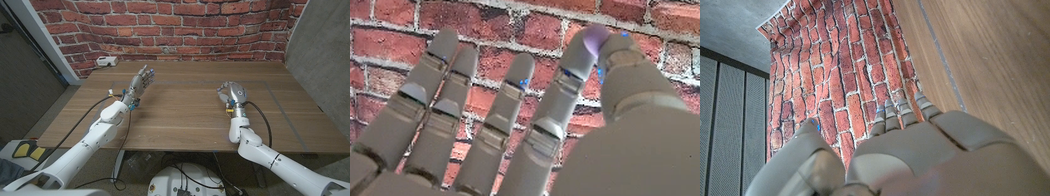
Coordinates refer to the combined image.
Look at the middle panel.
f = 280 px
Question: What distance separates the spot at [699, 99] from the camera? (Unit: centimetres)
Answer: 60.1 cm

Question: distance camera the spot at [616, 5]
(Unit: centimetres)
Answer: 56.9 cm

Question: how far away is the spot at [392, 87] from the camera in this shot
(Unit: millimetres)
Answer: 567 mm

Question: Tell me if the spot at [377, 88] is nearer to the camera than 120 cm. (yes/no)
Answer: yes

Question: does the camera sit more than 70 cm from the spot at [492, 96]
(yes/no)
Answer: no

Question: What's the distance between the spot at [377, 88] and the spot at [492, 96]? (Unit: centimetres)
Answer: 25.9 cm

